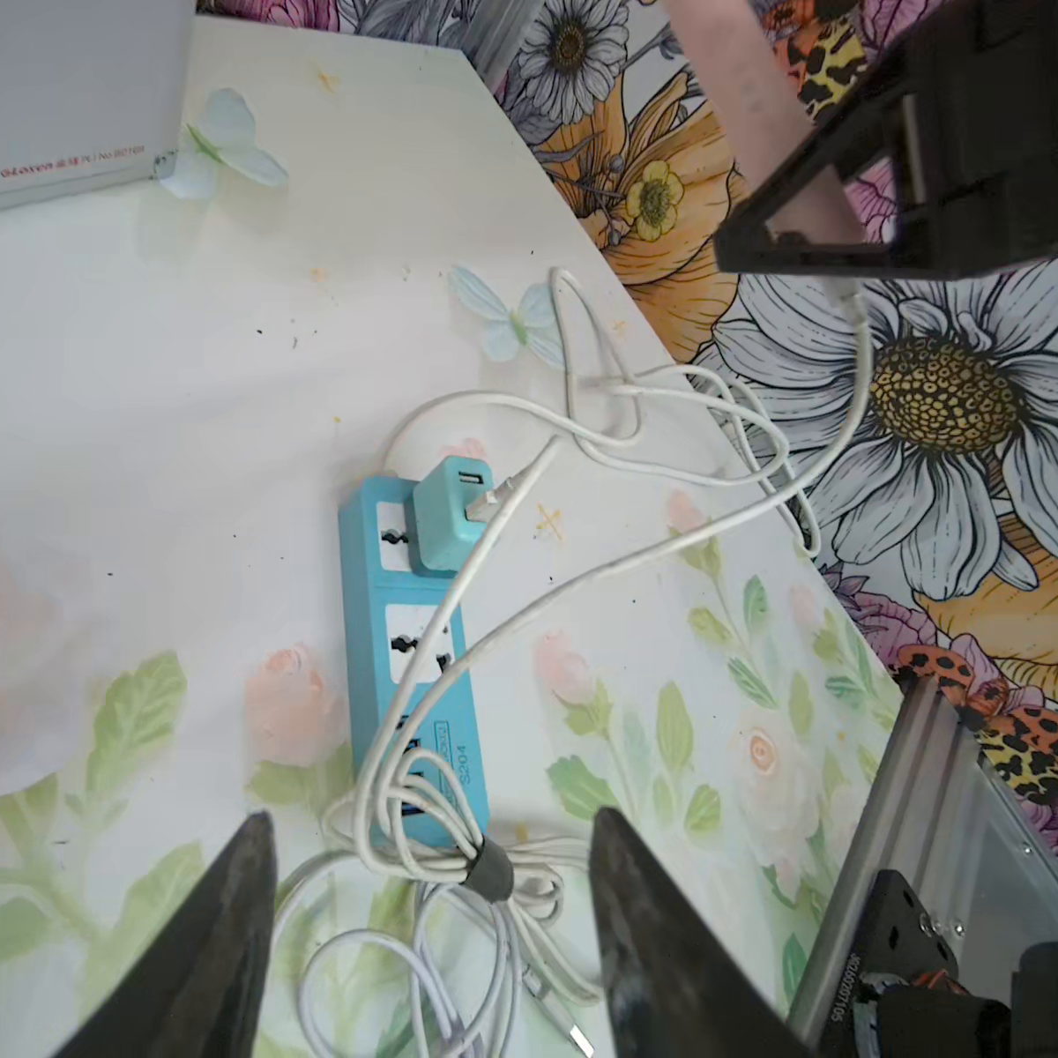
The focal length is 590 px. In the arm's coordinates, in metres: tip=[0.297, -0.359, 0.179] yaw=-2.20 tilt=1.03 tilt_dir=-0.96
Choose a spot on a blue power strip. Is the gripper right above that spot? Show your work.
Blue power strip: pixel (391, 589)
Where the gripper would land: (231, 843)
Gap right in the image: about 0.053 m
Gap up in the image: about 0.100 m
Image right, in the arm's axes = (cos(yaw), sin(yaw)) = (cos(-2.20), sin(-2.20)) = (-0.589, -0.808)
Image up, in the arm's axes = (-sin(yaw), cos(yaw)) = (0.808, -0.589)
Move = gap right * image right + gap up * image up = 0.053 * (-0.589, -0.808) + 0.100 * (0.808, -0.589) = (0.050, -0.102) m
Goal = tip + move = (0.297, -0.359) + (0.050, -0.102) = (0.347, -0.461) m
Length of the move = sqrt(0.050^2 + (-0.102)^2) = 0.114 m
Lined up (within 0.02 m)? 0.114 >= 0.02, so no
